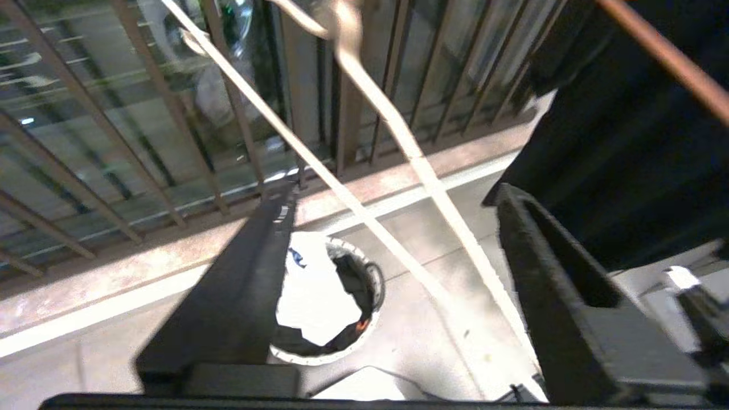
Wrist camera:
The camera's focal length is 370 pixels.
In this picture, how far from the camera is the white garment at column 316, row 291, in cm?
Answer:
It's 95.9 cm away.
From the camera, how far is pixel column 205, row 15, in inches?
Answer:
It's roughly 23.6 in from the lens.
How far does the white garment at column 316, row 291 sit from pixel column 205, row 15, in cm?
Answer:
Roughly 65.0 cm.
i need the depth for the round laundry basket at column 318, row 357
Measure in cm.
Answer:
I'd say 97.4 cm.
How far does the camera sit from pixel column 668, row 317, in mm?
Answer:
It's about 1360 mm away.
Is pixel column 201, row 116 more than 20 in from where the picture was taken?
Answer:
Yep.
